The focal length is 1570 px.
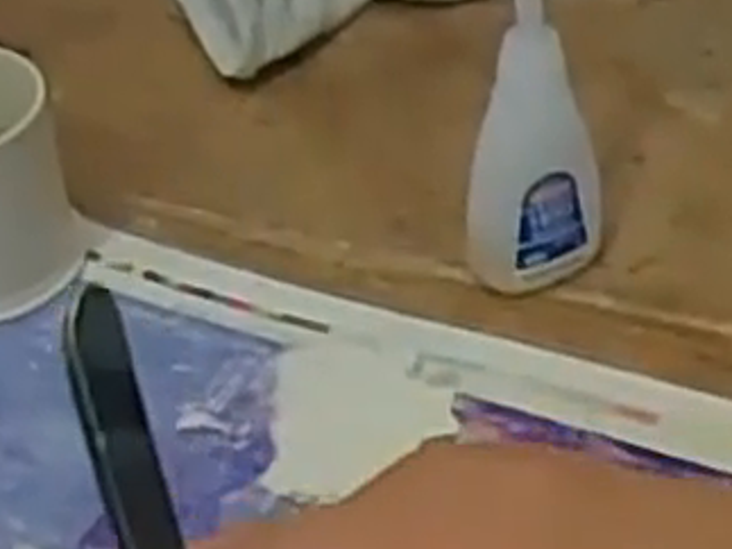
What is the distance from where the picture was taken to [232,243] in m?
0.42

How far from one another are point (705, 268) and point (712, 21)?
0.422ft

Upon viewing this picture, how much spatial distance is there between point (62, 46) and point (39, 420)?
169 mm

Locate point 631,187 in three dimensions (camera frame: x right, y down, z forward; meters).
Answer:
(0.072, -0.024, 0.429)

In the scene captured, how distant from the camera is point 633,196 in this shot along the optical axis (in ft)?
1.40

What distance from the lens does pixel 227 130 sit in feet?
1.50

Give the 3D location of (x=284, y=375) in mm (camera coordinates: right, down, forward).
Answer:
(-19, 24, 374)

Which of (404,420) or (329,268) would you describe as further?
(329,268)

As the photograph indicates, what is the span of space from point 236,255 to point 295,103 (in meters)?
0.07

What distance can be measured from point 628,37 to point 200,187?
15.0 cm

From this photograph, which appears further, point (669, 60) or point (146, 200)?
point (669, 60)

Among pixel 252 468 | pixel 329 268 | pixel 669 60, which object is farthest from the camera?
pixel 669 60

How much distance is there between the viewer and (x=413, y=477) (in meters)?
0.20

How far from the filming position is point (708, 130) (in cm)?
45.1

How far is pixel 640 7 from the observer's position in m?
0.51

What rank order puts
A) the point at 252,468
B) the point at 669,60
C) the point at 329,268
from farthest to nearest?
the point at 669,60 → the point at 329,268 → the point at 252,468

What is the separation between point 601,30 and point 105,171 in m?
0.17

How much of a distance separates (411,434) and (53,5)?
226 mm

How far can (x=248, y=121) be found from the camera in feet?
1.51

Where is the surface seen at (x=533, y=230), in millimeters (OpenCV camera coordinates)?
(41, -11, 384)

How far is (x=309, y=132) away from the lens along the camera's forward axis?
1.496ft

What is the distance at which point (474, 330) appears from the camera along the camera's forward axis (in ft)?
1.26

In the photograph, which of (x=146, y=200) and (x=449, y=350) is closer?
(x=449, y=350)
